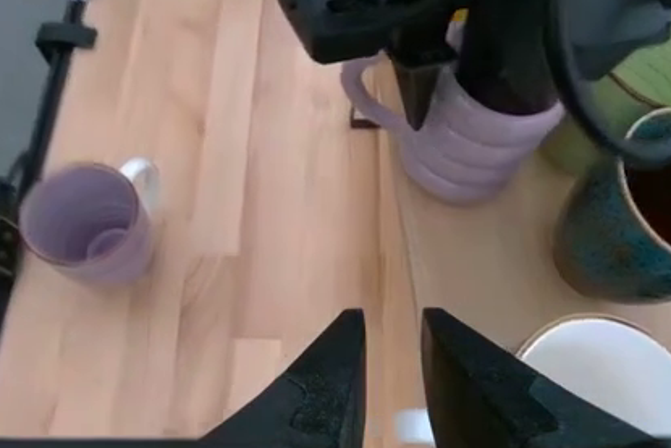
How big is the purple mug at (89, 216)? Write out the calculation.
Physical span: about 9.3 cm
Opposite edges: (89, 164), (89, 282)
Span in pixels = 282 - 164 = 118 px
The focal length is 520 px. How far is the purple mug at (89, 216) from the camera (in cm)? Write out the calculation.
Depth = focal length * physical span / span in pixels = 520 * 9.3 / 118 = 41.0 cm
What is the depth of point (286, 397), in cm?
6.8
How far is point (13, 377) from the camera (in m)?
0.44
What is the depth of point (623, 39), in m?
0.19
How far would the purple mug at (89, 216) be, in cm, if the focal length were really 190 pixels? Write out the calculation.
Depth = focal length * physical span / span in pixels = 190 * 9.3 / 118 = 15.0 cm
